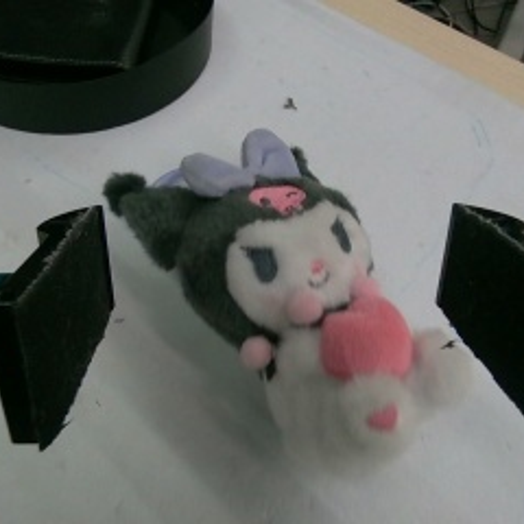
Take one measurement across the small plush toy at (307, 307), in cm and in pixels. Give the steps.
Physical size: about 10.9 cm
Edges: (195, 155), (405, 440)
Size in the image = sqrt((405 - 195)^2 + (440 - 155)^2) = 354 px
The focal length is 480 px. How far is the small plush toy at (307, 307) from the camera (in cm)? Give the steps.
Depth = focal length * physical size / size in the image = 480 * 10.9 / 354 = 14.8 cm
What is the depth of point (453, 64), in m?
0.296
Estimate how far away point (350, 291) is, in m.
0.143
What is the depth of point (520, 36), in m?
1.295
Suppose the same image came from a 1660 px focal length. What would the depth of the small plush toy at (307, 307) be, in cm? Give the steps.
Depth = focal length * physical size / size in the image = 1660 * 10.9 / 354 = 51.1 cm
